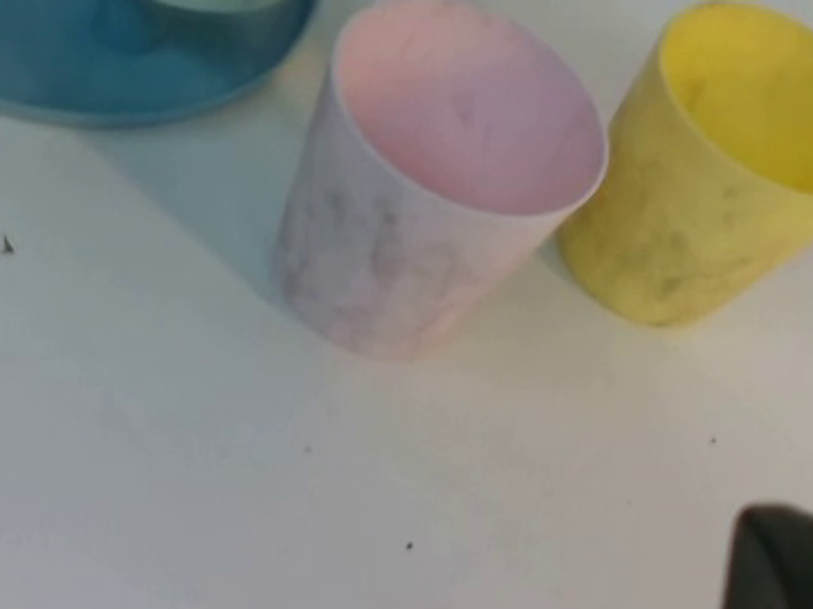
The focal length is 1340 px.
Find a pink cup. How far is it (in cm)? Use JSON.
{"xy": [457, 144], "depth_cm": 40.4}
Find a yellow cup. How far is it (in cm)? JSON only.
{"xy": [751, 138], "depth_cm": 44.6}
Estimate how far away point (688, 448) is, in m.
0.420
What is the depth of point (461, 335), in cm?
41.8
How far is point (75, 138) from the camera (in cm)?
41.7
